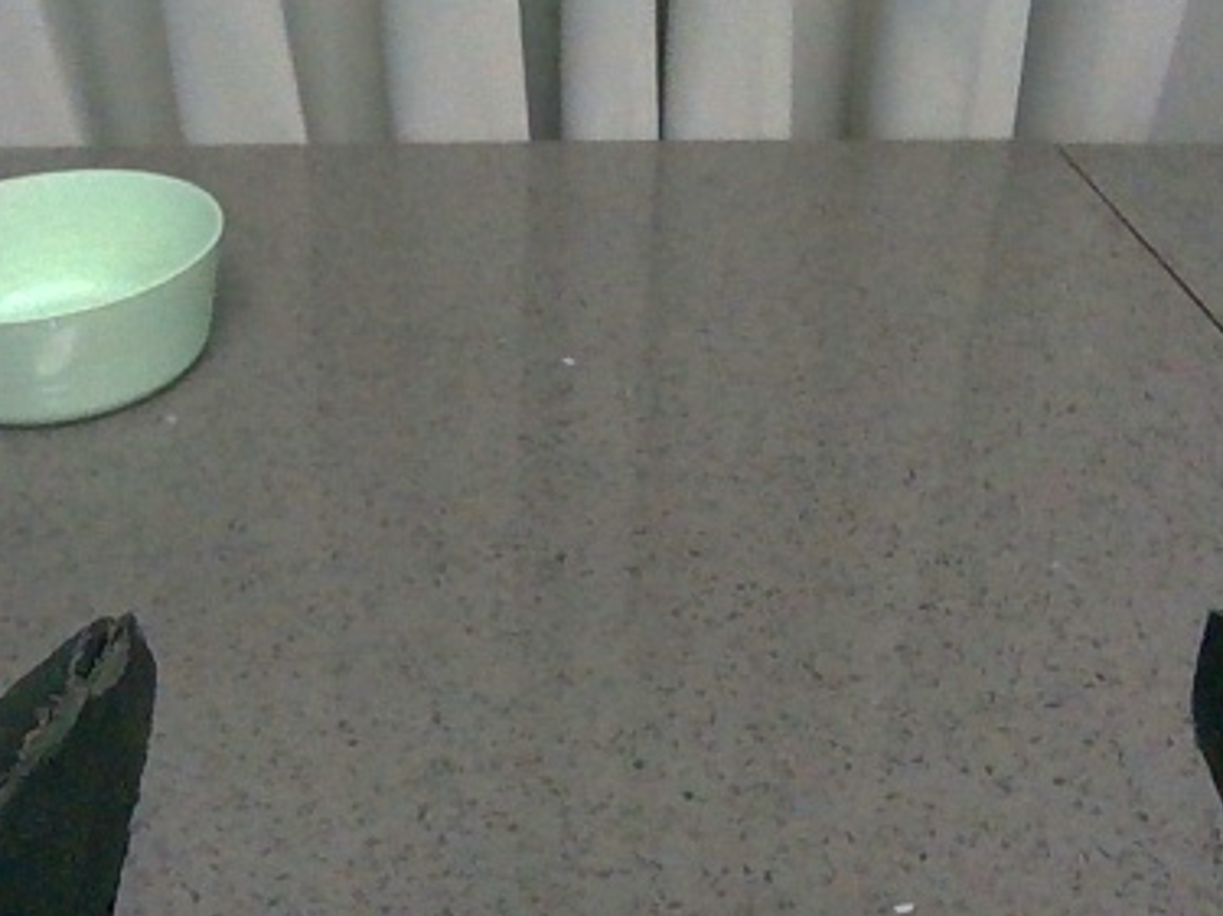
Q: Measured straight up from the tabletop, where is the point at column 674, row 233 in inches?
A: 0.0 inches
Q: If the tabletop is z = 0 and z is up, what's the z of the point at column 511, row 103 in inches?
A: 0.6 inches
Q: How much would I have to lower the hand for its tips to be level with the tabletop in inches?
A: 6.2 inches
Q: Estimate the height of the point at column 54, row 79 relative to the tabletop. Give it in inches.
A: 1.1 inches
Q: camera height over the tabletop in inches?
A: 9.0 inches
